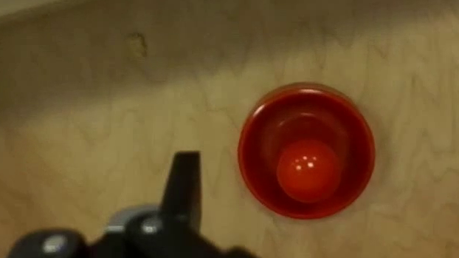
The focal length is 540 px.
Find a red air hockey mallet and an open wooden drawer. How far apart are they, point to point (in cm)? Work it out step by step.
Red air hockey mallet: at (308, 169), depth ≈ 27.0 cm
Open wooden drawer: at (446, 103), depth ≈ 30.7 cm
Gap in the image plane ≈ 9.0 cm
Depth gap = 30.7 - 27.0 = 3.7 cm
Total distance = √(gap in the image plane² + depth gap²) = √(9.0² + 3.7²) = 9.7 cm
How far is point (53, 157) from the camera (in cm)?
32.7
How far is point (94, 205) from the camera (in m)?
0.332
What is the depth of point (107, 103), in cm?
31.8
